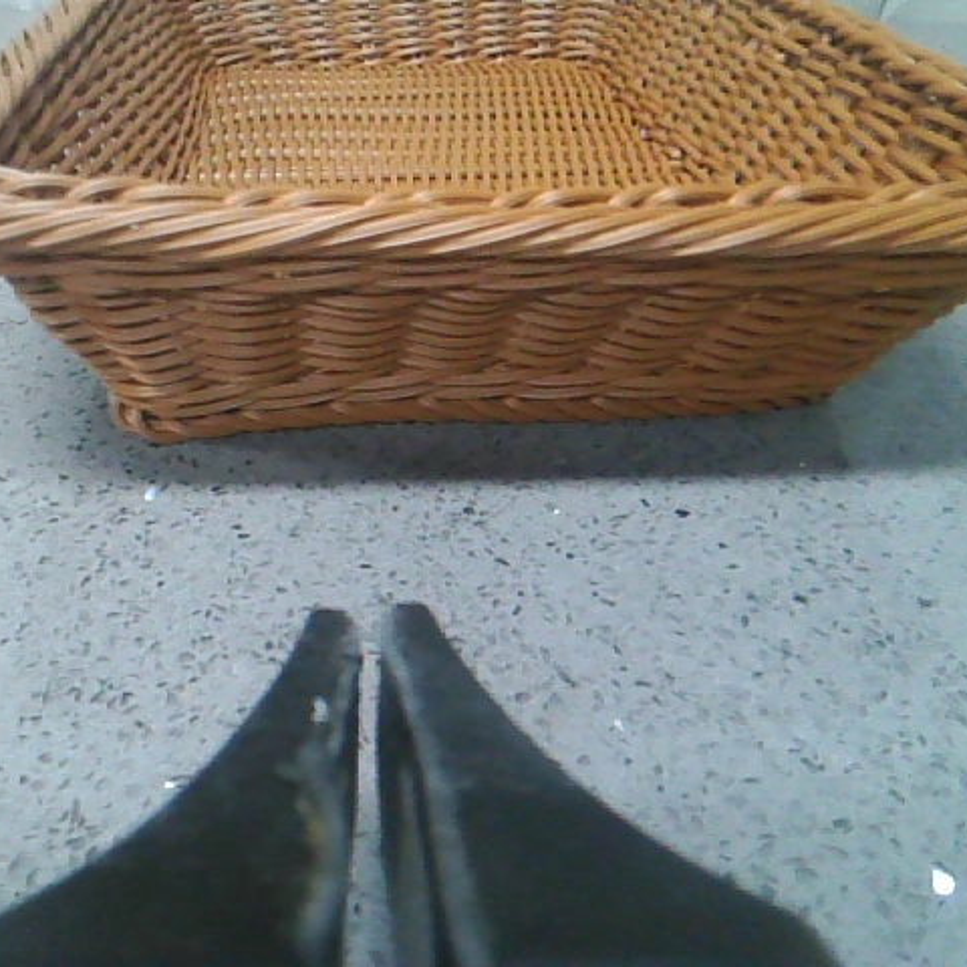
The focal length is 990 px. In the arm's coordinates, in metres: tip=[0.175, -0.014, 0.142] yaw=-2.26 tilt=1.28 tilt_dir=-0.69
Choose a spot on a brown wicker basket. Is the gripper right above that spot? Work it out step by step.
Brown wicker basket: at (291, 212)
Going straight down, the gripper lands at: (348, 905)
Error right in the picture ≈ -0.014 m
Error up in the picture ≈ 0.086 m
Picture right, in the arm's axes = (cos(yaw), sin(yaw)) = (cos(-2.26), sin(-2.26)) = (-0.636, -0.772)
Picture up, in the arm's axes = (-sin(yaw), cos(yaw)) = (0.772, -0.636)
Move = error right × picture right + error up × picture up = -0.014 × (-0.636, -0.772) + 0.086 × (0.772, -0.636) = (0.075, -0.044) m
Target = tip + move = (0.175, -0.014) + (0.075, -0.044) = (0.250, -0.058) m
Length of the move = √(0.075² + (-0.044)²) = 0.087 m
Lined up (within 0.02 m)? 0.087 ≥ 0.02, so no
